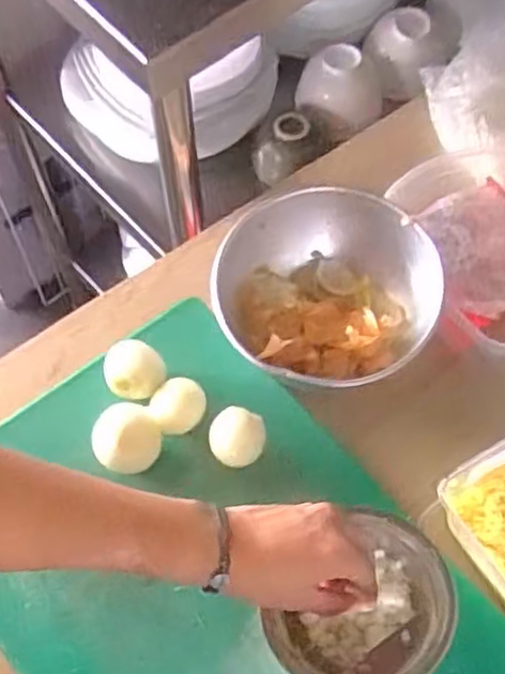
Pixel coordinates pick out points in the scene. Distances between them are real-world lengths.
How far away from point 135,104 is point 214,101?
9.7 centimetres

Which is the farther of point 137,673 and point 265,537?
point 137,673

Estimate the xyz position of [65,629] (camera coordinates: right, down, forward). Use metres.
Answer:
(-0.137, 0.214, 0.505)

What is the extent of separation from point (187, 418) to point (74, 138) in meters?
0.662

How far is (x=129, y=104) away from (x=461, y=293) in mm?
543

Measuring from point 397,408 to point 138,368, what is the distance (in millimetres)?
221

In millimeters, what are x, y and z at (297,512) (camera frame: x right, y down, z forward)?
(28, 110, 437)

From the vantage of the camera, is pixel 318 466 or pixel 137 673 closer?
pixel 137 673

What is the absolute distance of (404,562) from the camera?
0.510 m

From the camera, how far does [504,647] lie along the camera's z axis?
48.4 cm

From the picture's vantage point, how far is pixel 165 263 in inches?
27.89

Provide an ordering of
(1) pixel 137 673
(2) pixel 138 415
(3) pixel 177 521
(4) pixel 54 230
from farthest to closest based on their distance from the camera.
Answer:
(4) pixel 54 230, (2) pixel 138 415, (1) pixel 137 673, (3) pixel 177 521

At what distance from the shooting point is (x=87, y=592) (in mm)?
518

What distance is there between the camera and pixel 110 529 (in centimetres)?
39.7

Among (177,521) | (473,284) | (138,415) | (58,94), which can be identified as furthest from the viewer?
(58,94)

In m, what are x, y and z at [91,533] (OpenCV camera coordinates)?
(-0.089, 0.110, 0.393)

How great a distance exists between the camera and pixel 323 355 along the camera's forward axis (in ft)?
1.957

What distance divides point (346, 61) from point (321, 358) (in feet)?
1.923

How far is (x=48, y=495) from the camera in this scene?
0.389 m

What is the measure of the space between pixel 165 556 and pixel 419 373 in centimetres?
31.8

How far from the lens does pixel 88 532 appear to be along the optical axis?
0.393m

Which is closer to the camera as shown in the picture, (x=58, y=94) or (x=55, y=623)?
(x=55, y=623)

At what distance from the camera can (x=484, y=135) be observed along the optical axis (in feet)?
2.473
